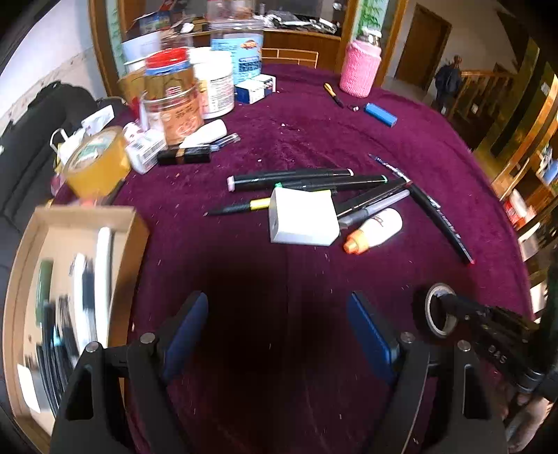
At which pixel can you see a cardboard tray, and how far away, in centimeters? Not visible? Then just say "None". Answer: 129,238, 14.3 cm
